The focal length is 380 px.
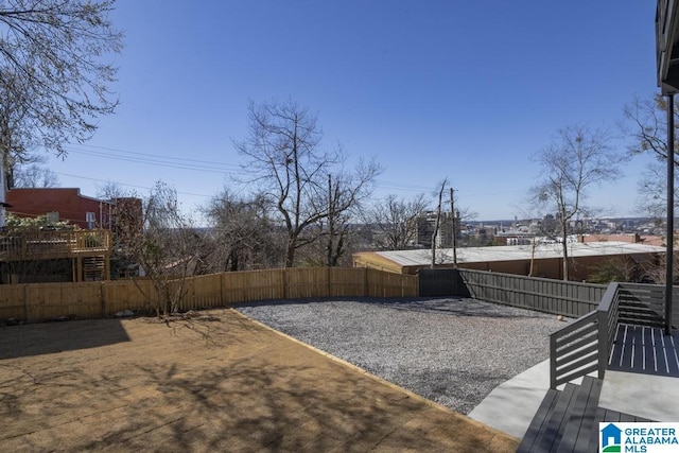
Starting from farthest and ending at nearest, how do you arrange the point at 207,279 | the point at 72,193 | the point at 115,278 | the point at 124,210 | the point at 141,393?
the point at 72,193, the point at 115,278, the point at 124,210, the point at 207,279, the point at 141,393

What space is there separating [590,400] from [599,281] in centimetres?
2176

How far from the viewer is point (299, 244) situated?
19969 millimetres

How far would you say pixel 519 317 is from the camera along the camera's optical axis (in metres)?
11.9

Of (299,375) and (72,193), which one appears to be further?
(72,193)

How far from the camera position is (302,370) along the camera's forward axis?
20.7 ft

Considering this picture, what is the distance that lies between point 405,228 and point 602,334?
35.1m

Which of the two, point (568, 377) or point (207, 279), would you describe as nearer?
point (568, 377)

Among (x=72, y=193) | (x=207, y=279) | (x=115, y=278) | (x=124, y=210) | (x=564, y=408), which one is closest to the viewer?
(x=564, y=408)

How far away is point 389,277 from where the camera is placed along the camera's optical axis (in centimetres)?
1589

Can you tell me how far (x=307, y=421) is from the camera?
443 cm

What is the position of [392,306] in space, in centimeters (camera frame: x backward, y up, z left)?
(-1360, -284, -187)

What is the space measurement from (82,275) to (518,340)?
16.4m

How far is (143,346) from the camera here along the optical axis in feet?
25.5

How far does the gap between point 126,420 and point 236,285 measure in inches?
337

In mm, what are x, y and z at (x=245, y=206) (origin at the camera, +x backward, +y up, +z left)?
(-19969, 1055, 4915)

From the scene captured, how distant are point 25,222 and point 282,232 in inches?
443

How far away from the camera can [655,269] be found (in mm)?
21562

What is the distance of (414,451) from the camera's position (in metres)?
3.78

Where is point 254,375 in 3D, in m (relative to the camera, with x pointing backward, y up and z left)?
(-6.06, -2.36, 1.36)

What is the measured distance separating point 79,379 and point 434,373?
5.59m

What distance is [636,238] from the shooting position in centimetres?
3362

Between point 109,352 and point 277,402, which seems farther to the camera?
point 109,352
